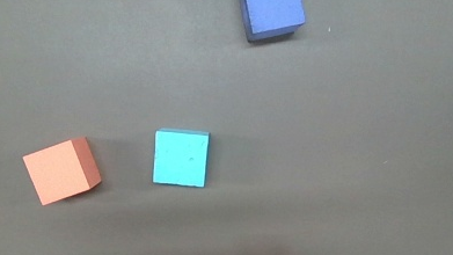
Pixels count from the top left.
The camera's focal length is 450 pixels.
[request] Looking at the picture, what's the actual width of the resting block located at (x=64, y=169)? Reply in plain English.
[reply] To grasp the resting block located at (x=64, y=169), the gripper must open about 7.7 cm.
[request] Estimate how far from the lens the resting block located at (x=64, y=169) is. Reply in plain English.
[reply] The resting block located at (x=64, y=169) appears at a camera distance of 50.6 cm.
